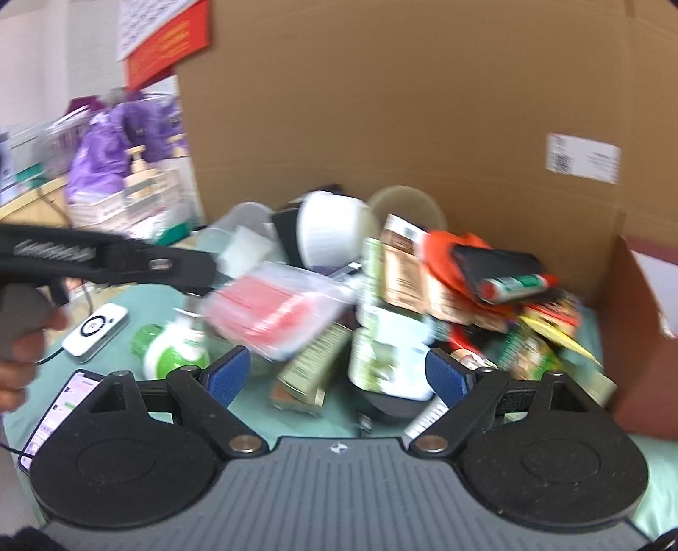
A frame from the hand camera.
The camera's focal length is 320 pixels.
(1) Under 30 cm from the camera, the tilted tin at (312, 373)?
Solution: yes
(2) Tell me whether the green bottle at (174, 352) is closer to the camera than point (172, 162).
Solution: yes
(3) What distance separates point (454, 234) from the camera, in centimetres? Round it.
Solution: 35 cm
(4) Let me know the depth of point (309, 197). Report lengths in centimetres. Round it.
Solution: 34 cm
(5) By what amount is point (396, 289) deeper than point (480, 418), in centimetres? Round it.
Solution: 18 cm
(6) Point (282, 306) or point (473, 177), farther from camera?
Solution: point (473, 177)
(7) In the actual world, the tilted tin at (312, 373) is how far from the green bottle at (174, 352), in centimetres? Round it.
Solution: 11 cm
